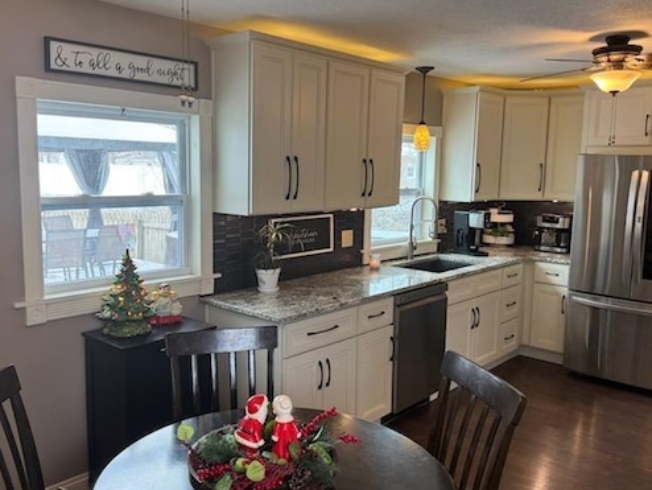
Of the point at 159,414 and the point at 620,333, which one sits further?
the point at 620,333

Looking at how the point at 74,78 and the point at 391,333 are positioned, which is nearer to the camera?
the point at 74,78

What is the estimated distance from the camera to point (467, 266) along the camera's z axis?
4.58 meters

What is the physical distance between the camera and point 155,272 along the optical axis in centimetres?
310

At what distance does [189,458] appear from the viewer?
5.16 ft

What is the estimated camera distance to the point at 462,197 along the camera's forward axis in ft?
16.4

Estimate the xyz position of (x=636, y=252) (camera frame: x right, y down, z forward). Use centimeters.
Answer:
(218, 5, 425)

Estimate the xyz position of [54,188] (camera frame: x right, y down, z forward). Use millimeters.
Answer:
(-1262, -264, 2669)

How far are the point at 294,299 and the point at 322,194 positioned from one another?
2.20 feet

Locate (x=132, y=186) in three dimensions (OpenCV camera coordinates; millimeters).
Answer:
(-1003, -301, 2995)

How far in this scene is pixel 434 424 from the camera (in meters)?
2.04

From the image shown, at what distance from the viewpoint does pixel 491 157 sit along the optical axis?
5105 millimetres

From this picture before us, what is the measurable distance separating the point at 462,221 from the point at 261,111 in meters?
2.55

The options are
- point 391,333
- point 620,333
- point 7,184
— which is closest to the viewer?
point 7,184

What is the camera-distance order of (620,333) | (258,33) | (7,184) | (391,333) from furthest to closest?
(620,333) → (391,333) → (258,33) → (7,184)

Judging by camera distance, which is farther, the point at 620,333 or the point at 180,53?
the point at 620,333

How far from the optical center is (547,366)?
4952 mm

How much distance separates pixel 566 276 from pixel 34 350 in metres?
3.93

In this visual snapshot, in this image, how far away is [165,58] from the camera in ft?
9.58

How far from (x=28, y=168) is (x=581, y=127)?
14.2 feet

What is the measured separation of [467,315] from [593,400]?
1.02 m

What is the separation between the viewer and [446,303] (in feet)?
13.1

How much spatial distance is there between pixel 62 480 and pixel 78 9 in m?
2.17
